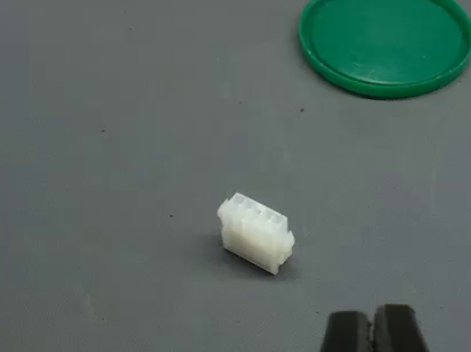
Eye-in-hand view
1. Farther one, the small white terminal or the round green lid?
round green lid
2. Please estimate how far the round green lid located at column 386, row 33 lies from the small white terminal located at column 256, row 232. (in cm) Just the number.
14.2
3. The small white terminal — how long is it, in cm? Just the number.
3.2
